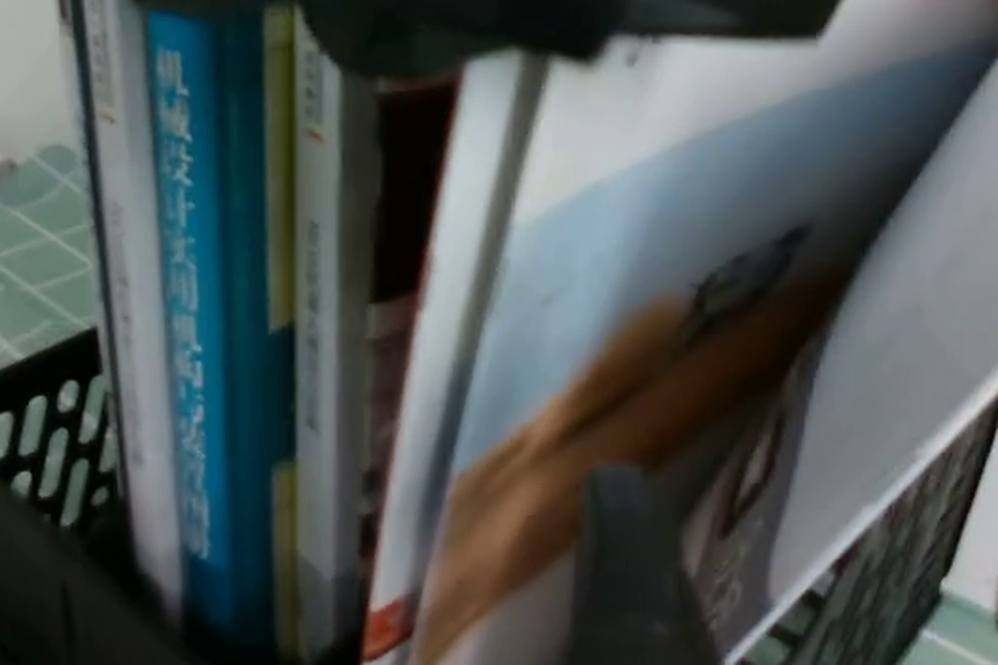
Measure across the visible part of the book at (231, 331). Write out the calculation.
Physical size ~ 3.2 cm
Endpoints: (166, 334), (290, 330)
Size in the image = sqrt((290 - 166)**2 + (334 - 330)**2) = 124 px
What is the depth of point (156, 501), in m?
0.348
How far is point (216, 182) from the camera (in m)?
0.270
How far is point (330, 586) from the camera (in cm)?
34.7
